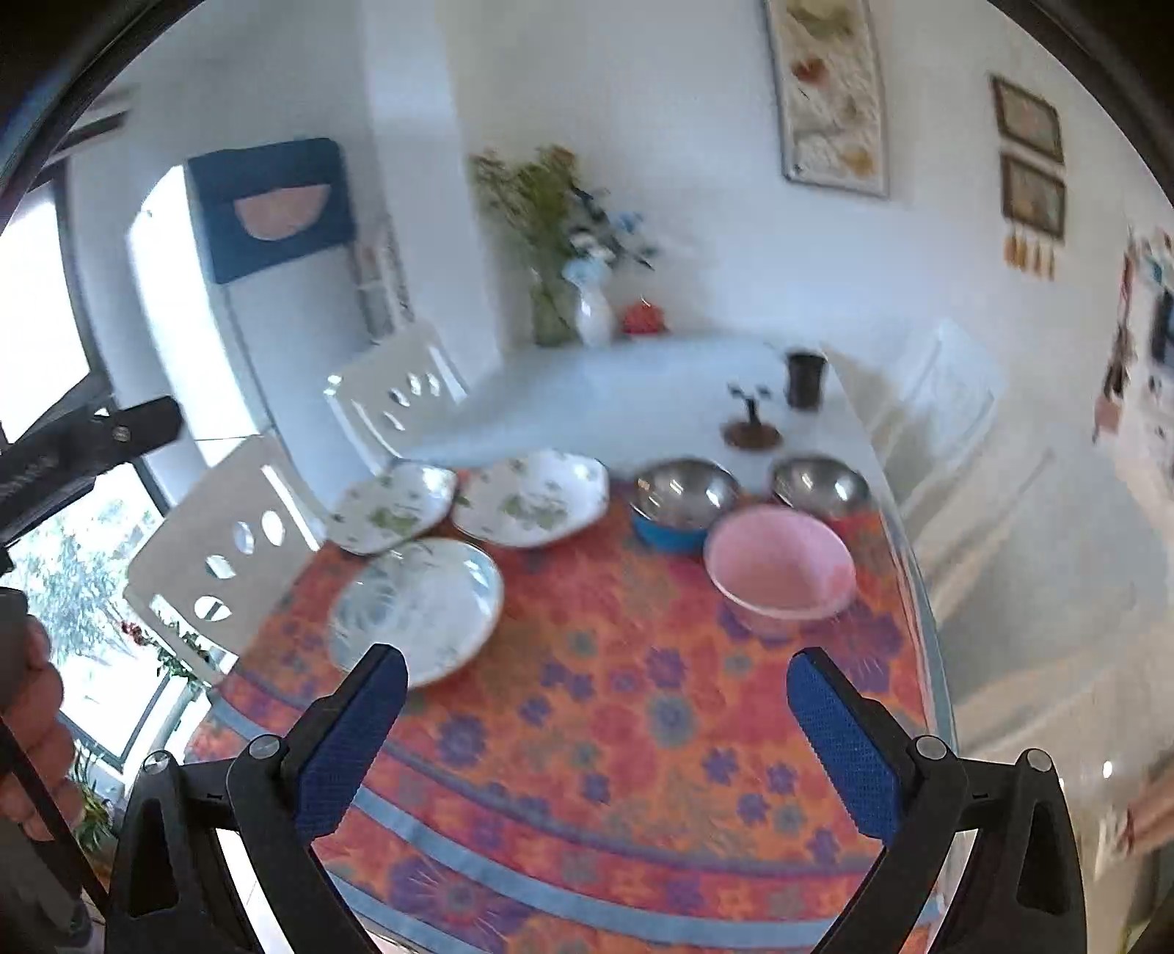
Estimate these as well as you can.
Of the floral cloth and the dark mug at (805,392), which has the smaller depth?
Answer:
the floral cloth
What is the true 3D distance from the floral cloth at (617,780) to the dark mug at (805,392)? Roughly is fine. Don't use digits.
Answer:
six hundred sixty-nine millimetres
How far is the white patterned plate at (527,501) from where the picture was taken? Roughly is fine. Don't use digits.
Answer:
five hundred eighty-one millimetres
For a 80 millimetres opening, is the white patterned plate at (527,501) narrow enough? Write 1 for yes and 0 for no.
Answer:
0
